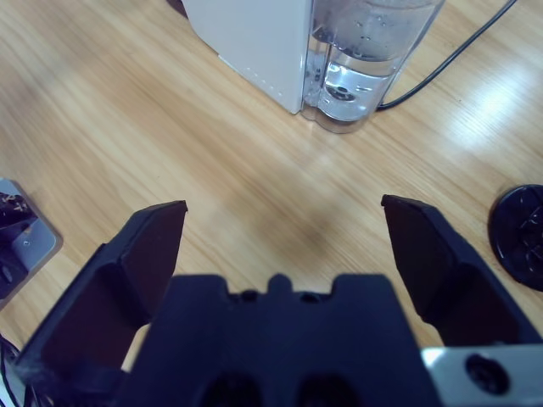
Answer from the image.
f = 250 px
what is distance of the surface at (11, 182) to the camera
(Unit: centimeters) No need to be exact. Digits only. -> 27
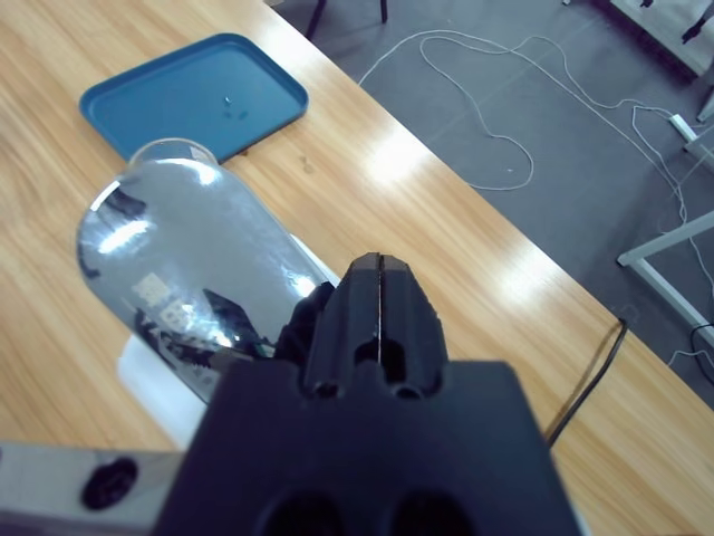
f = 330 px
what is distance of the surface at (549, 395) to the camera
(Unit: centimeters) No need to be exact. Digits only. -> 38
